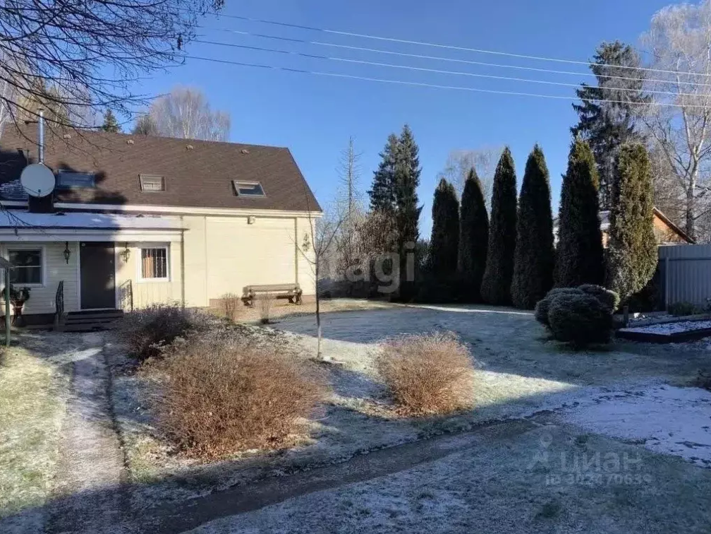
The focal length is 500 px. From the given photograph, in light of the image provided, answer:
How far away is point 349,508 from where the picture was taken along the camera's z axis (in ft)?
12.5

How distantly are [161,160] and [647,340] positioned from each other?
1721cm

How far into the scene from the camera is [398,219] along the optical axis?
910 inches

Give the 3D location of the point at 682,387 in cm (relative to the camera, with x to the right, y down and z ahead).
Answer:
(477, 175, 729)

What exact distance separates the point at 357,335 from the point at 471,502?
25.9 feet

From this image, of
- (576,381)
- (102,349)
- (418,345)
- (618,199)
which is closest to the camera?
(418,345)

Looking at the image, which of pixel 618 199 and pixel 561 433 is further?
pixel 618 199

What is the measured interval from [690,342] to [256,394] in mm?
9835

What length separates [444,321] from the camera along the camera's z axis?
13.9 m

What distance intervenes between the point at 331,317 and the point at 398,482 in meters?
11.3

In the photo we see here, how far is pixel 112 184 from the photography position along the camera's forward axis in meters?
17.4

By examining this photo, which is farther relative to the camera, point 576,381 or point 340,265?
point 340,265

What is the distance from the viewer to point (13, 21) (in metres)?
4.77

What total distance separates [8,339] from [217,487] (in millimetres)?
8740

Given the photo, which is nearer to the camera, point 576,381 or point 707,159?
point 576,381

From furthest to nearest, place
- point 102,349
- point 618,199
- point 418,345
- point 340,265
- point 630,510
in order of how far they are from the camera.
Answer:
point 340,265, point 618,199, point 102,349, point 418,345, point 630,510

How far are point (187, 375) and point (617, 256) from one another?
13008 millimetres

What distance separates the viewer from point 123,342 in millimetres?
9519

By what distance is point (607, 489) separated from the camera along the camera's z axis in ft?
13.4

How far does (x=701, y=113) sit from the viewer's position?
2476 centimetres

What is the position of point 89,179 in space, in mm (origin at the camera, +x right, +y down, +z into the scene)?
(-9053, -2971, 17116)

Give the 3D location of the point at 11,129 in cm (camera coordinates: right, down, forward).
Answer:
(-1046, -417, 1528)

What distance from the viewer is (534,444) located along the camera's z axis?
5.17m
